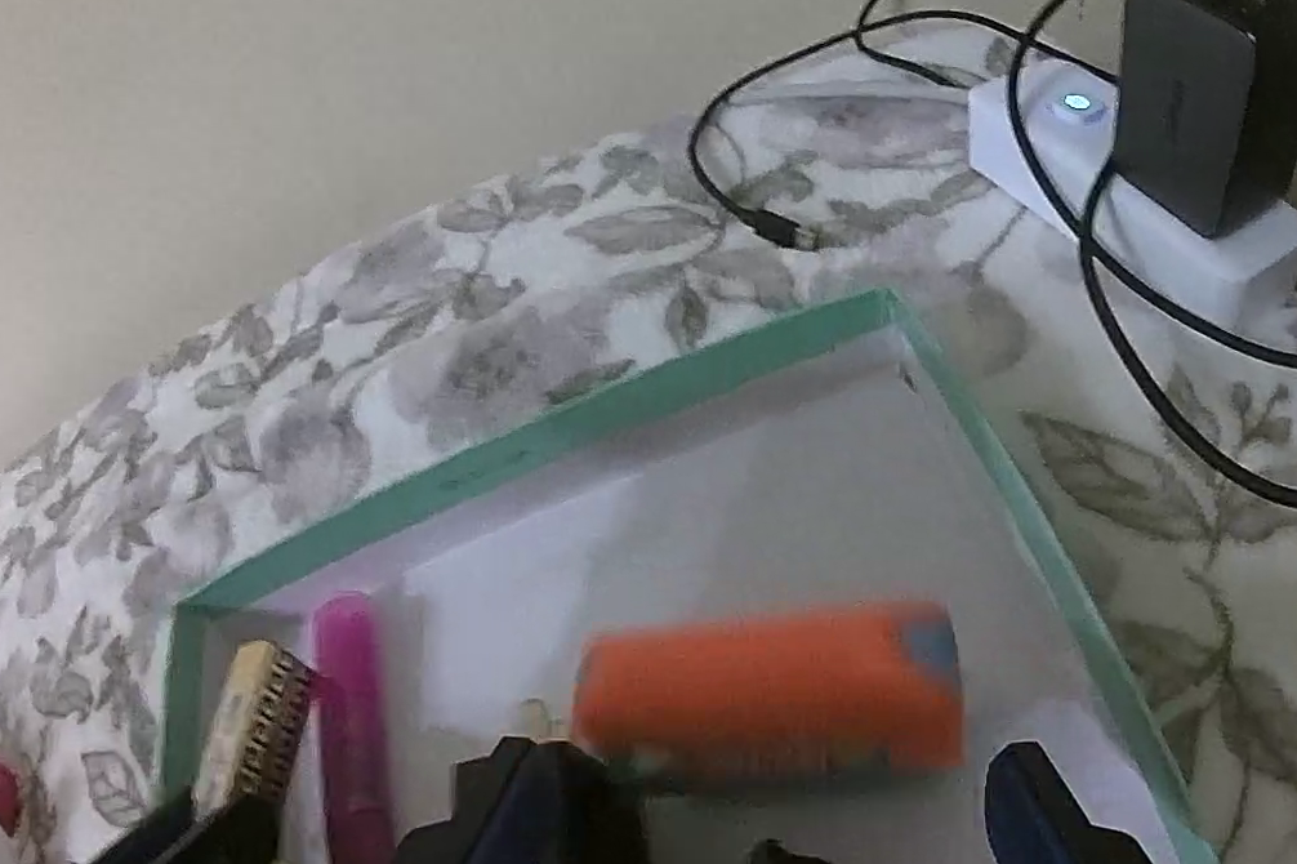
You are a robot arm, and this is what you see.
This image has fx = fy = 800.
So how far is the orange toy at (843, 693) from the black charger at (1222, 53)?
The straight-line distance between the orange toy at (843, 693) and the black charger at (1222, 53) is 16.0cm.

